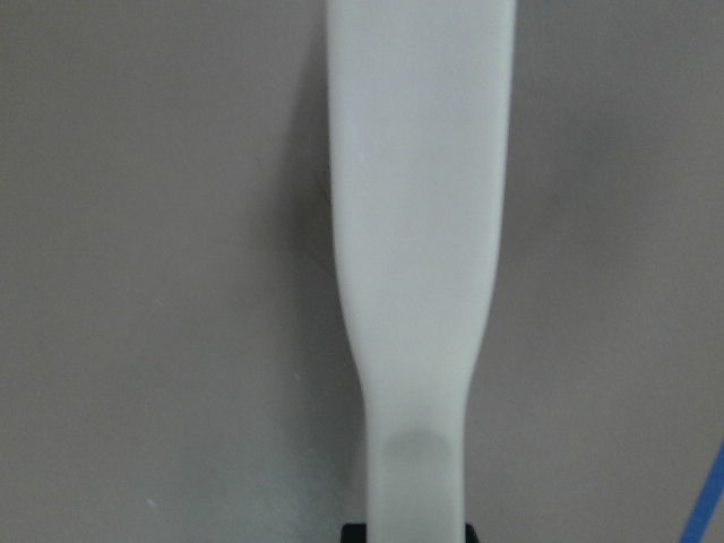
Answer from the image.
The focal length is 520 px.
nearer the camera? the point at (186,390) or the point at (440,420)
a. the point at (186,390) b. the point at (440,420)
b
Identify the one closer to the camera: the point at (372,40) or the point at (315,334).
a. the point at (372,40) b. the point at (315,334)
a
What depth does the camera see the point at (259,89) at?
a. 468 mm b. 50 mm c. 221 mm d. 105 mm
c
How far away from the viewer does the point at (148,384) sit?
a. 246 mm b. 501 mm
a
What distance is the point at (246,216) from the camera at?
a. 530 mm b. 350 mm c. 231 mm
c
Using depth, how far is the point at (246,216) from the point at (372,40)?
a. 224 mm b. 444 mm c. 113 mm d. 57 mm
c
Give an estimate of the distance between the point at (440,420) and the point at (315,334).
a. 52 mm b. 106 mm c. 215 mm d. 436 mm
b
